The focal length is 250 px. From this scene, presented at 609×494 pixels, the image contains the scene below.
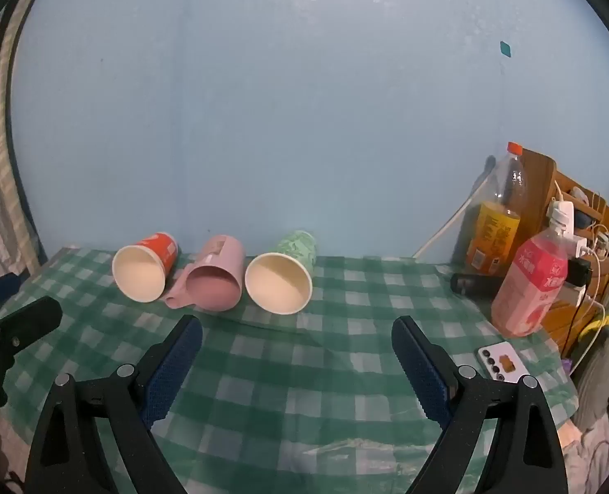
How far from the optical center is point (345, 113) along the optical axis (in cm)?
34.3

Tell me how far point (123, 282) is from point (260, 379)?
9.94 inches

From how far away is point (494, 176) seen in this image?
381 millimetres

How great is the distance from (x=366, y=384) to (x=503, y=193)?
0.45m

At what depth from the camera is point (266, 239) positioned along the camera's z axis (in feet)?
1.44

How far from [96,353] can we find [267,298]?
0.817ft

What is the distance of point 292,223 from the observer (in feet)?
1.40

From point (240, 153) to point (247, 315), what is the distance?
24.2cm

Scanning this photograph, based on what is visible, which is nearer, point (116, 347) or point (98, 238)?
point (116, 347)

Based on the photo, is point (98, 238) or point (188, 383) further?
point (98, 238)

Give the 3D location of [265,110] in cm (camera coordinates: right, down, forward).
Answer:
(-5.7, -20.4, 33.7)

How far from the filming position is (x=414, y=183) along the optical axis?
39.6 cm

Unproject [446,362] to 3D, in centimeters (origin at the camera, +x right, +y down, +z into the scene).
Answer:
(4.9, 3.9, 7.1)

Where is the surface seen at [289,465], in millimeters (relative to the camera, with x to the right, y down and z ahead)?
(-11, 184, 156)

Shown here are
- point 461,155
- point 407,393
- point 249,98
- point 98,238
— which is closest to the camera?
point 407,393

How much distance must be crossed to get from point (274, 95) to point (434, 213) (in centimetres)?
33.9

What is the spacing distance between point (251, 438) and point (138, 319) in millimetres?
221

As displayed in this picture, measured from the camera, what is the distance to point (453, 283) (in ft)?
1.26

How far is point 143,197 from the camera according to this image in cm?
38.8

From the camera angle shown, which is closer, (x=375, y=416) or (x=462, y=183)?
(x=375, y=416)

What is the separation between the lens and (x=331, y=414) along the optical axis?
20.5 cm

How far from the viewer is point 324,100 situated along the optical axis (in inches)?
13.09

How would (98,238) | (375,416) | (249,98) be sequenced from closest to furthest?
(375,416)
(249,98)
(98,238)
